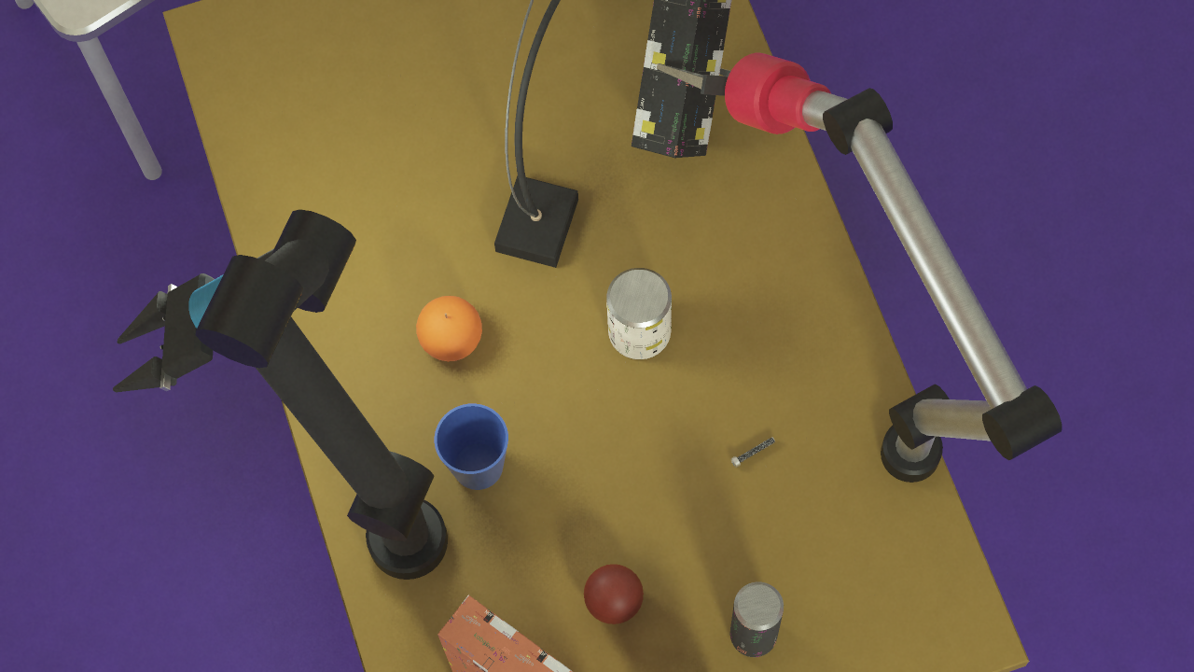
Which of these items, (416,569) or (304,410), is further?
(416,569)

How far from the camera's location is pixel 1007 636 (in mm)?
2394

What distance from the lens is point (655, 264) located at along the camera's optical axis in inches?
101.17

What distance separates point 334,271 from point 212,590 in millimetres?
1129

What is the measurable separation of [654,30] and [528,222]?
27.2 cm

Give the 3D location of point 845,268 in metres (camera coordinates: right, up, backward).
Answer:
(0.297, 0.081, -2.562)

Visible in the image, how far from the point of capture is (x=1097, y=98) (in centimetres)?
330.7

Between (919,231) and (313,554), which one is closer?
(919,231)

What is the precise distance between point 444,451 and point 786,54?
3.876 feet

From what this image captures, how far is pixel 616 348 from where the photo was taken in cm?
252.3

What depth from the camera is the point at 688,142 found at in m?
2.54

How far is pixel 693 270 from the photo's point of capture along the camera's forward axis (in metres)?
2.57

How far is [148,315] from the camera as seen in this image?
7.223 feet

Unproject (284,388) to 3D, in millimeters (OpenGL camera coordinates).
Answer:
(-286, -48, -1963)

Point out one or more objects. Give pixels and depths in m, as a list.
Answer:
- can [756, 619]: 2.271 m
- bolt [752, 452]: 2.470 m

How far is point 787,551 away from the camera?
243.6 centimetres

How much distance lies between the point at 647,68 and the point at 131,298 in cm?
105.7

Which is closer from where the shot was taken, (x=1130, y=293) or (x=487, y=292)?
(x=487, y=292)
